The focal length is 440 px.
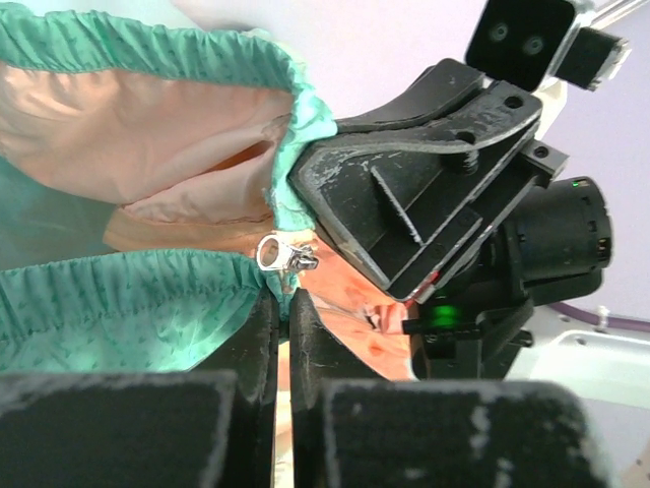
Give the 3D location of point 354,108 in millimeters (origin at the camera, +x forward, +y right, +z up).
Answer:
(898, 58, 277)

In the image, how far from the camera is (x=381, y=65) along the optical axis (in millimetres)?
813

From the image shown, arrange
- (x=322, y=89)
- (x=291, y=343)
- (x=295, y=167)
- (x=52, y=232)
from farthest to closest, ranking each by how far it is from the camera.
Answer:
(x=322, y=89), (x=52, y=232), (x=295, y=167), (x=291, y=343)

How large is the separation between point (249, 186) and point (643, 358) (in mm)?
284

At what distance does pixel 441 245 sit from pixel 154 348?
12.1 centimetres

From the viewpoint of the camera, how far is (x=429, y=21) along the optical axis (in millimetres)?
761

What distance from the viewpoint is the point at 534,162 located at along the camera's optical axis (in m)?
0.193

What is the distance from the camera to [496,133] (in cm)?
17.2

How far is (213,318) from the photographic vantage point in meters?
0.162

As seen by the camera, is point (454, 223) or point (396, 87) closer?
point (454, 223)

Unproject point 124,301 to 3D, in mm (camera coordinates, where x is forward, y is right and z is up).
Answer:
(165, -79, -23)

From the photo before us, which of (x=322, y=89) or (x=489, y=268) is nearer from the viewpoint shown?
(x=489, y=268)

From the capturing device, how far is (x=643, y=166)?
818 millimetres

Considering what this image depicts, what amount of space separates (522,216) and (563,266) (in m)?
0.037

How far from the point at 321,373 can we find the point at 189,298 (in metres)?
0.102

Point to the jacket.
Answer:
(62, 306)

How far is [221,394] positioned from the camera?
3.5cm

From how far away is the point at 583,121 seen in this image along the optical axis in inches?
34.50
